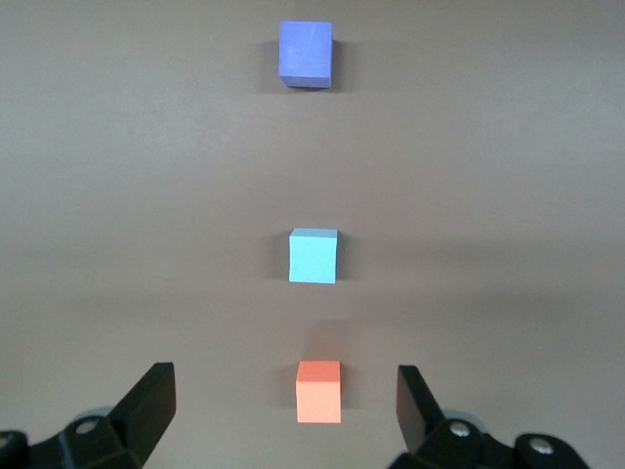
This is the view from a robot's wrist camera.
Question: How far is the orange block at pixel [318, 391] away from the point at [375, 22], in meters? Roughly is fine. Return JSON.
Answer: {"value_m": 0.49}

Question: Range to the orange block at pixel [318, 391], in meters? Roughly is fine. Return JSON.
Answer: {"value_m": 0.51}

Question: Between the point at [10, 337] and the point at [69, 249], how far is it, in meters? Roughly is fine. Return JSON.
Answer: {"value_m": 0.18}

